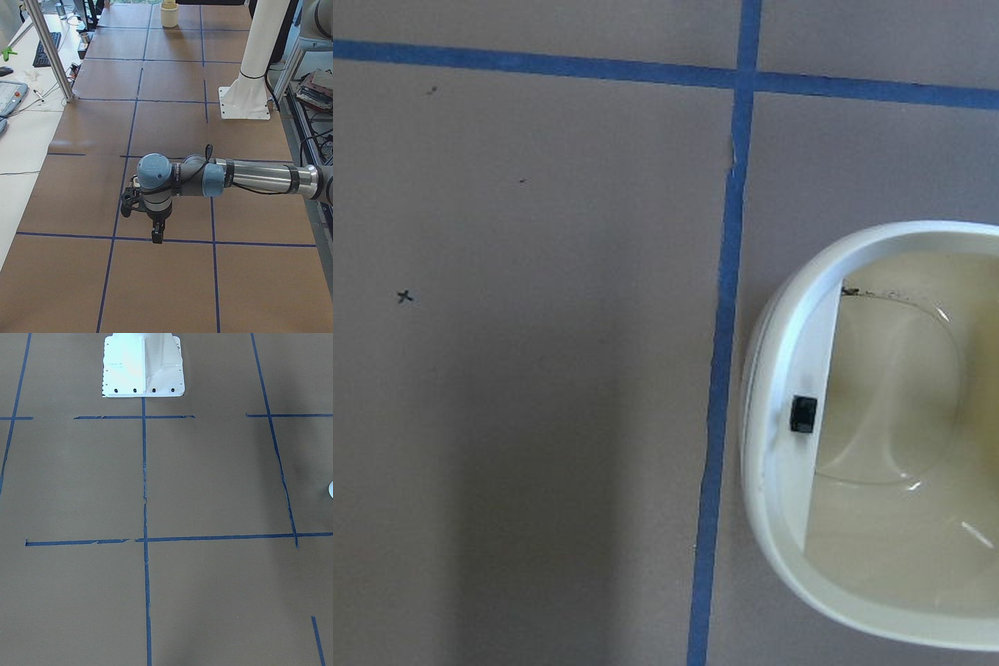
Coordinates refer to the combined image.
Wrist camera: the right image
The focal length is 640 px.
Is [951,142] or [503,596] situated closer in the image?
[951,142]

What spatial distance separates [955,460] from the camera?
32.2cm

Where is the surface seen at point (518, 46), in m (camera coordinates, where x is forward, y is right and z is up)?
(0.336, -0.076, 0.148)

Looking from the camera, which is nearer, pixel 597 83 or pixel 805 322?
pixel 805 322

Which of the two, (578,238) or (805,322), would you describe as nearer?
(805,322)

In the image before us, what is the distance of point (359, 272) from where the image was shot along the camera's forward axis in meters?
0.346

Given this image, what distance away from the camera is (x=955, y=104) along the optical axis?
0.322 m

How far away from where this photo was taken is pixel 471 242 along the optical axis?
13.45 inches

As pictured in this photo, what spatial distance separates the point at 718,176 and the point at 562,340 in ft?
0.386

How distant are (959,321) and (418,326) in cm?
28.1

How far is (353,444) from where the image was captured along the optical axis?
35.0 centimetres

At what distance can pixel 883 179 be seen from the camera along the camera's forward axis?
1.069 feet

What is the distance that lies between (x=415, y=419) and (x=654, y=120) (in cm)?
20.0

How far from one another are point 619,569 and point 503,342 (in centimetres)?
13.5

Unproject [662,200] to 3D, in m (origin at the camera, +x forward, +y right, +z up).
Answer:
(0.334, -0.002, 0.069)

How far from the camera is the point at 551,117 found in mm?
336

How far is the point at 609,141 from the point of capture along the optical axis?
0.334 m
